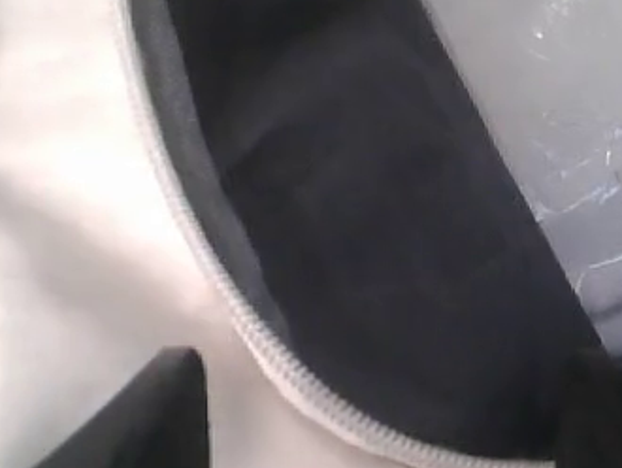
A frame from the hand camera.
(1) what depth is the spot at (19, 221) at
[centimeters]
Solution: 17.8 cm.
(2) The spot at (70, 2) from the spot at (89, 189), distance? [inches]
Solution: 1.4 in.
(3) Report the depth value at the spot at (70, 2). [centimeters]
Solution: 17.4 cm.
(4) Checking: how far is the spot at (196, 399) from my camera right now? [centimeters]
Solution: 11.0 cm.
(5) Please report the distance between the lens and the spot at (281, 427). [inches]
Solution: 6.6 in.
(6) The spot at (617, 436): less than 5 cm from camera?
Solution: Nope.
